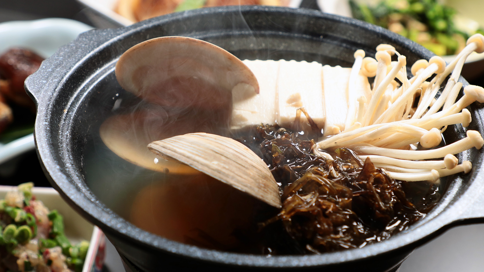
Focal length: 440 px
The camera is separated from the clam shell at (223, 162) by 17.2 cm.
The straight-line distance between the open clam shell at (182, 72) and the seaweed clump at (328, 196) is 10.0 cm.
The distance from the camera to the white tofu block at (335, 98) minus the distance to the seaweed clump at (328, 196) comes out to 5.6 cm.
Going straight from the spot at pixel (338, 76) to the clam shell at (223, 162) covers 10.4 cm.
The distance from the camera to the open clam shell at (182, 72) is 22.7 cm.
A string stretched from the hot pot handle at (65, 61) to the white tofu block at (335, 98) would measure 14.0 cm.
The 3D distance between the spot at pixel (205, 233) and the spot at pixel (308, 117) comes to 8.1 cm.
The distance between the lens and the hot pot handle at (65, 61) is 22.1 cm.
